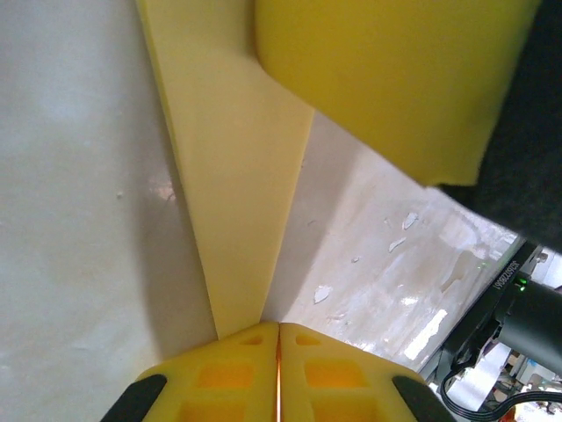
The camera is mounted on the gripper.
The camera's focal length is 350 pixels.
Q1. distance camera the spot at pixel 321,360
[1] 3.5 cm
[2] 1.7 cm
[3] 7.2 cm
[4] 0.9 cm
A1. 3

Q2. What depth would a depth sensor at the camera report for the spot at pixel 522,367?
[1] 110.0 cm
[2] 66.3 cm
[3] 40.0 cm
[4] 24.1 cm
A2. 1

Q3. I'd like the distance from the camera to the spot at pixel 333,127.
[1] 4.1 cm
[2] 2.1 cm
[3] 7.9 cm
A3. 3

